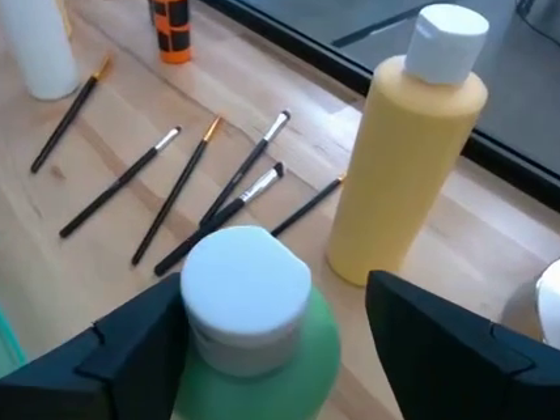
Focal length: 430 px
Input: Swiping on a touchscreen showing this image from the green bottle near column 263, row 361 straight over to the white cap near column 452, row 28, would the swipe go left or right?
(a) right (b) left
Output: a
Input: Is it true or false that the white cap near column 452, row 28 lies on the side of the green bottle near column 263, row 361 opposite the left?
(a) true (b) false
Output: a
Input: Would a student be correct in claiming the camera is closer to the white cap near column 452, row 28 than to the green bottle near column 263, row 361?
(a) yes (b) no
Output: b
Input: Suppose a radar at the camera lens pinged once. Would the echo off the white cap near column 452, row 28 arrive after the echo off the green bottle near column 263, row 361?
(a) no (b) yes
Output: b
